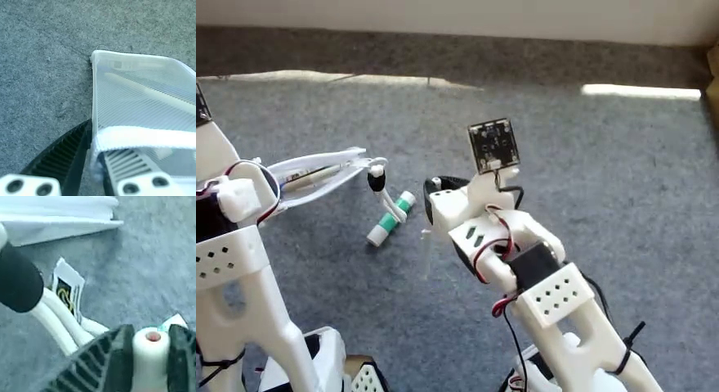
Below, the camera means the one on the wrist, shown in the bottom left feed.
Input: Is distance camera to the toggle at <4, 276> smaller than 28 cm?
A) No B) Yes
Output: B
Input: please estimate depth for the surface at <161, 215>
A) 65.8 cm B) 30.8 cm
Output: B
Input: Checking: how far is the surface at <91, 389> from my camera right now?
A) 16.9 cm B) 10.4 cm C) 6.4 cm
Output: B
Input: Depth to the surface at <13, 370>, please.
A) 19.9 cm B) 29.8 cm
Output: B
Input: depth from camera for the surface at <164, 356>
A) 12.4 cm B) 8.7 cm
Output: A
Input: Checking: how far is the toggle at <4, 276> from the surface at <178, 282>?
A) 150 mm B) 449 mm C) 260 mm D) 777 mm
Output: A
